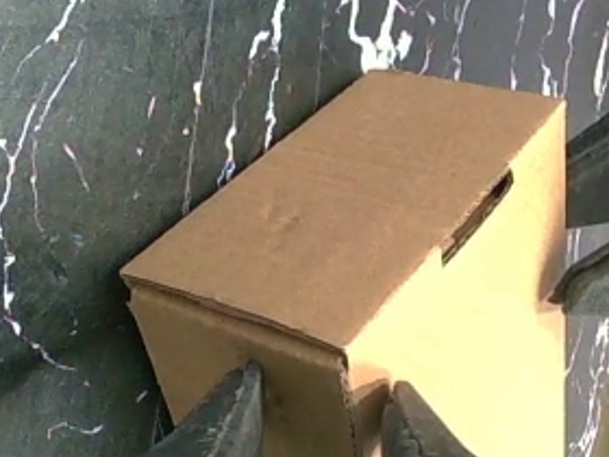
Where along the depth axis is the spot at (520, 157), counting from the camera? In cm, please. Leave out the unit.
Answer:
17.2
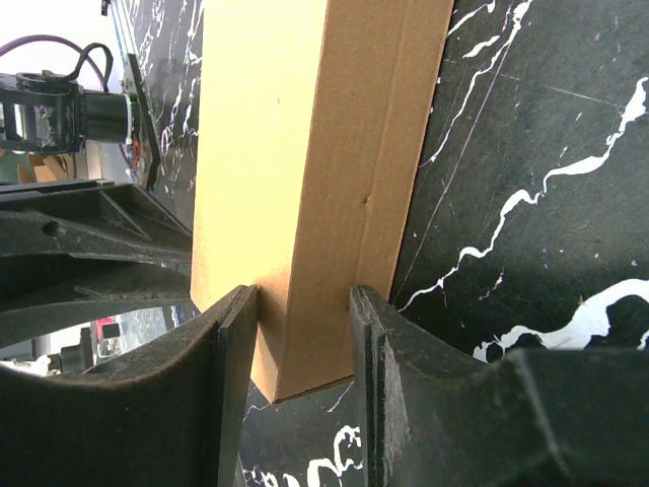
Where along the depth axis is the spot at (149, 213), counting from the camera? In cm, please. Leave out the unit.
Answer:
24.2
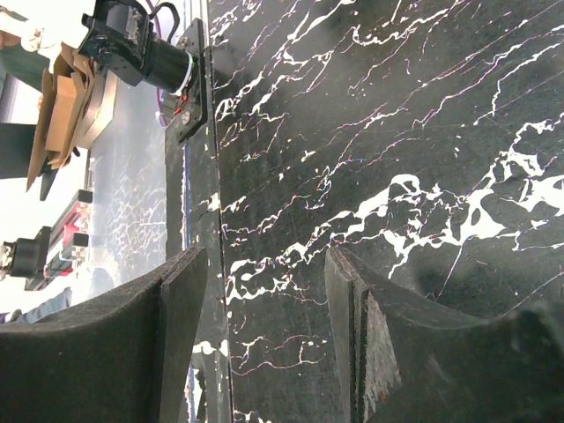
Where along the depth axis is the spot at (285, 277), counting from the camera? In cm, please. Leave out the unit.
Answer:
29.1
